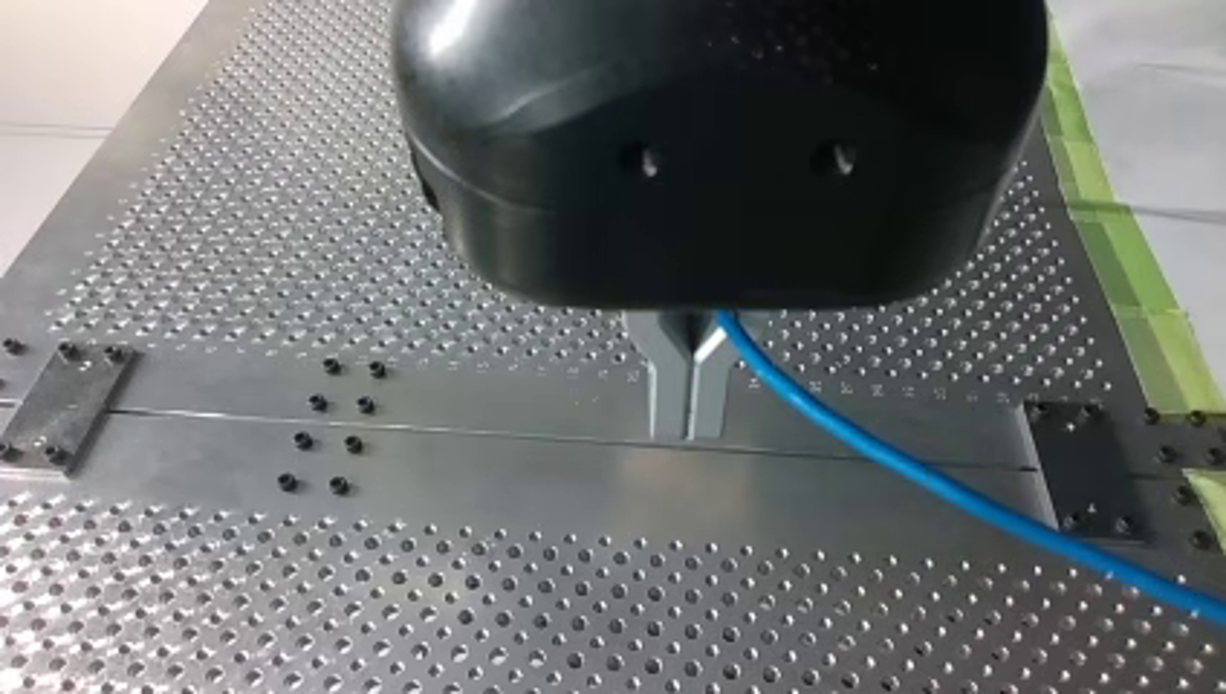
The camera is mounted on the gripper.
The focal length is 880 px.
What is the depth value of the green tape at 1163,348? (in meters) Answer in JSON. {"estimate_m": 0.603}
